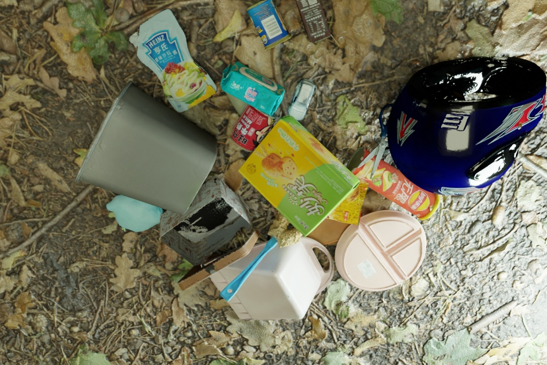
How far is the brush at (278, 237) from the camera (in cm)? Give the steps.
Opposite edges: (286, 219), (227, 301)
Actual size parallel to the image plane: about 22.3 cm
Size in pixels = sqrt((286 - 227)^2 + (301 - 219)^2) = 101 px
Focal length: about 490 px
Depth = focal length * actual size / size in pixels = 490 * 22.3 / 101 = 108.2 cm
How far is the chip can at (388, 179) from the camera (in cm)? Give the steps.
Opposite edges: (351, 158), (435, 211)
Actual size parallel to the image plane: about 22.5 cm
Size in pixels = sqrt((435 - 351)^2 + (211 - 158)^2) = 99 px
Depth = focal length * actual size / size in pixels = 490 * 22.5 / 99 = 111.4 cm
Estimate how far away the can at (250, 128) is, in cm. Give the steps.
Opposite edges: (262, 112), (241, 146)
Actual size parallel to the image plane: about 8.6 cm
Size in pixels = sqrt((262 - 241)^2 + (146 - 112)^2) = 40 px
Depth = focal length * actual size / size in pixels = 490 * 8.6 / 40 = 105.3 cm
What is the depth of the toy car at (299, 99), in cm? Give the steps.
Opposite edges: (309, 80), (294, 118)
Actual size parallel to the image plane: about 8.9 cm
Size in pixels = sqrt((309 - 294)^2 + (118 - 80)^2) = 41 px
Depth = focal length * actual size / size in pixels = 490 * 8.9 / 41 = 106.4 cm
